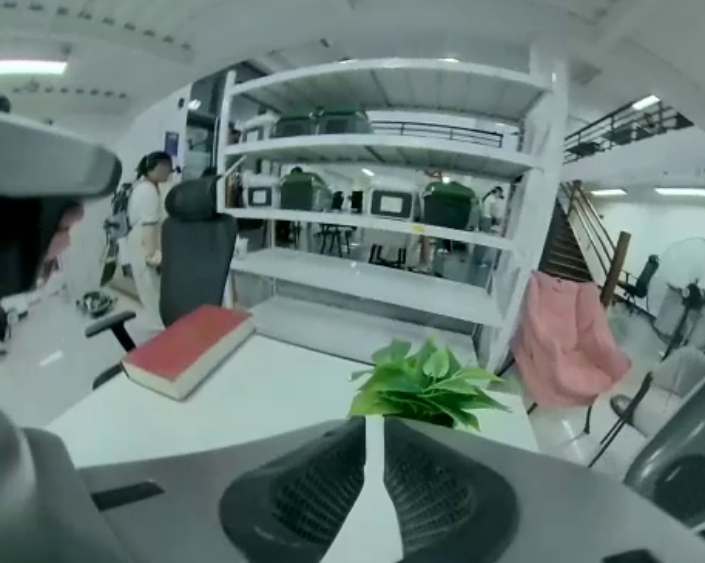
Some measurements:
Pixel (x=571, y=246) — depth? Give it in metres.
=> Maybe 3.45 metres.
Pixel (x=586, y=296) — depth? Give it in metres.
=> Maybe 1.15 metres.
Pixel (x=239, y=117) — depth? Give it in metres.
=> Maybe 4.86 metres.
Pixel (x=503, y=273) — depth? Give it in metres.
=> Maybe 1.43 metres.
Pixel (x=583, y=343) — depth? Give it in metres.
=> Maybe 1.05 metres.
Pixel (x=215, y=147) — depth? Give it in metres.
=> Maybe 4.53 metres.
